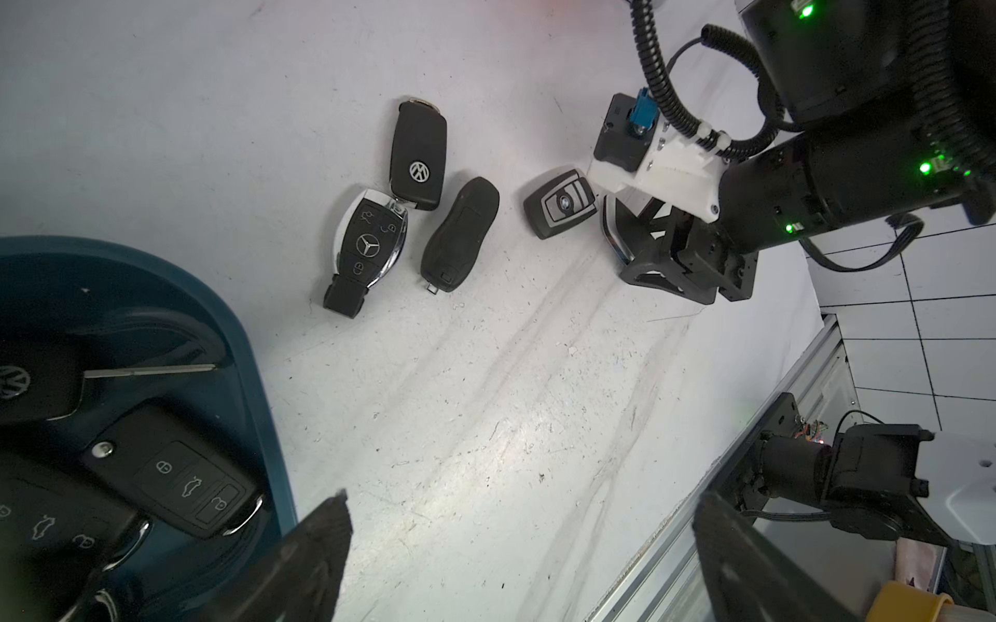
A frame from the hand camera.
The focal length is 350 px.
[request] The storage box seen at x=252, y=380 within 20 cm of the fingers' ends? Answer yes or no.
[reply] yes
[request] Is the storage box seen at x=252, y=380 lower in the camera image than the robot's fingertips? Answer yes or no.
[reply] no
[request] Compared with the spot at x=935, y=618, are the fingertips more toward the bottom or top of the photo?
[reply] top
